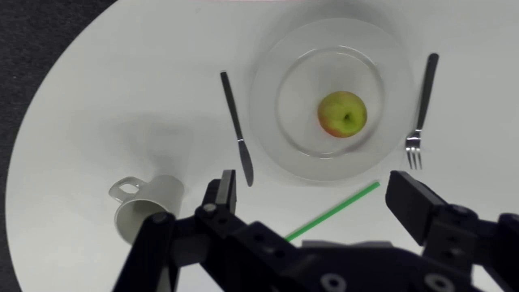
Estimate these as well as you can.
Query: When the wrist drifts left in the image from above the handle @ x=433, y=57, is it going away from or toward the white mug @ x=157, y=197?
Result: Toward.
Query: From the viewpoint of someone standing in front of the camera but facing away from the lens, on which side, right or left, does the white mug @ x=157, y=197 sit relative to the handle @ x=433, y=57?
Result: Left.
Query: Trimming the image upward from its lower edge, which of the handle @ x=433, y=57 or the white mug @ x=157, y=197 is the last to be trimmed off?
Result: The handle.
